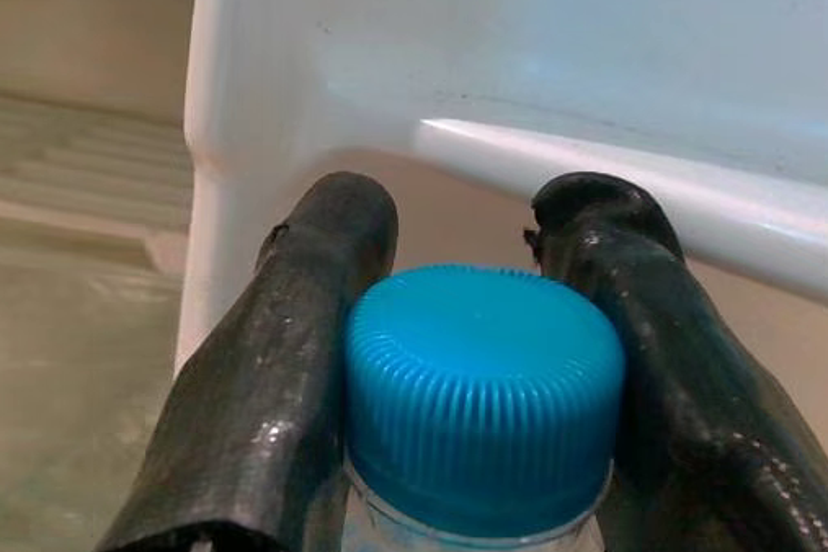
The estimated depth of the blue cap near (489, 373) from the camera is 6.0cm.
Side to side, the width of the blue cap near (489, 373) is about 2.6cm.
